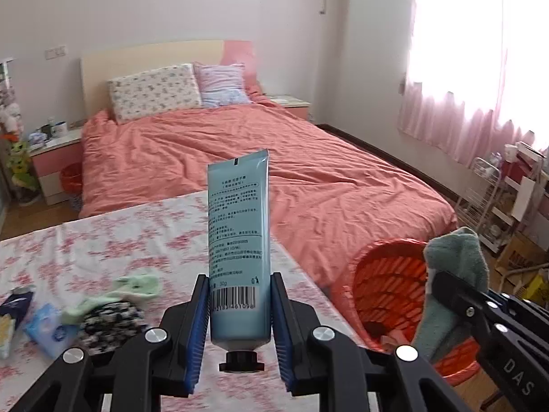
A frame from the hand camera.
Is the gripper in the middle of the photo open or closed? It is closed around a tube.
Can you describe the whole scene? This is a bedroom with a large bed covered in coral-pink bedding and a bright window with pink curtains. In front of it, a gripper holds a pale blue tube over a surface with a pink floral cover, where some small fabric items and packets lie. On the right, a second gripper holds a grey-green cloth item by a red plastic basket.
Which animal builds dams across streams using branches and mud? The beaver.
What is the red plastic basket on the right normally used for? Holding laundry or other household items.
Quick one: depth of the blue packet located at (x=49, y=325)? ~0.247 m
